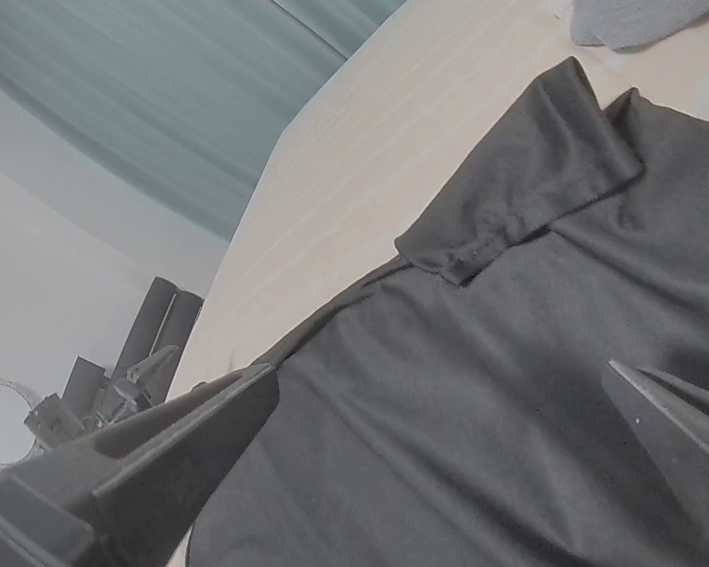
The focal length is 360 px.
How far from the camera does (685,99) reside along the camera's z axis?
0.114m

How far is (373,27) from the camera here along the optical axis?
1.201m

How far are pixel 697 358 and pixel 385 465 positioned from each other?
0.546 feet

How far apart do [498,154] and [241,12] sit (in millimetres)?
1597

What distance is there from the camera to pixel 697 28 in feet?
0.355

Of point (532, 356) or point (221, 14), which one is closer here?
point (532, 356)

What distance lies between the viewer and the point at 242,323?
1.846 feet

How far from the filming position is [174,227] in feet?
7.916

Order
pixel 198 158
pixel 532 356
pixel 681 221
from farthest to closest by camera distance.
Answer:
pixel 198 158, pixel 532 356, pixel 681 221

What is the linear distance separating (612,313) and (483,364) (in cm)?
6.8

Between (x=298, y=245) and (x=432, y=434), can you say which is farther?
(x=298, y=245)

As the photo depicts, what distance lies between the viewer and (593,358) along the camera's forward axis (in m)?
0.127

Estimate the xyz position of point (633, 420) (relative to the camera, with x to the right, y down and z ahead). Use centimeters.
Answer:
(6.5, 3.8, 7.1)

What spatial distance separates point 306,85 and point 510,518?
5.555 feet

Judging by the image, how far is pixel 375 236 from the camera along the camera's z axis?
1.068 feet

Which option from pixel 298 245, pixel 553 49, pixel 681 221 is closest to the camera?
pixel 681 221

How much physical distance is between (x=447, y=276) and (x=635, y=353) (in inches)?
4.47

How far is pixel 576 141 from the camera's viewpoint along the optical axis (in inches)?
5.36

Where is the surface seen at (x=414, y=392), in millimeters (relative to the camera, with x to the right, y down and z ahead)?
(32, 63, 206)

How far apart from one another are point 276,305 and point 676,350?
0.424 metres

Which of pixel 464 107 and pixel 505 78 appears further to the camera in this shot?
pixel 464 107

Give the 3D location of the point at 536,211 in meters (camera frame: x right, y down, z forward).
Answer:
(0.091, -0.034, 0.162)

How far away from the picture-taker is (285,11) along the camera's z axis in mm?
1202
